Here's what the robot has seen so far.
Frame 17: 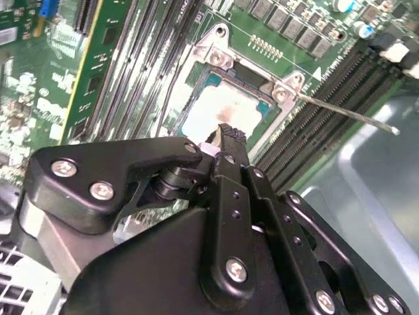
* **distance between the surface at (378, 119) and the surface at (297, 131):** 5.5 cm.
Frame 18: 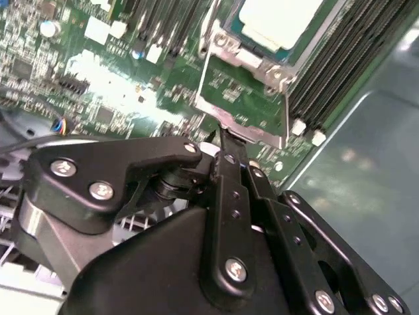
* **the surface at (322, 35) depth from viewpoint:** 17.9 cm.
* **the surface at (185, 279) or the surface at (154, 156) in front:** The surface at (185, 279).
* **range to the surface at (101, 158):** 7.9 cm.
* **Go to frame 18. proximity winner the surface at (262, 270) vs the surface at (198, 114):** The surface at (262, 270).
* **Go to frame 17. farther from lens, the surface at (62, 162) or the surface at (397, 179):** The surface at (397, 179).
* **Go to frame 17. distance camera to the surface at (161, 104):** 17.4 cm.
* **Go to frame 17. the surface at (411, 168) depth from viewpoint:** 14.8 cm.
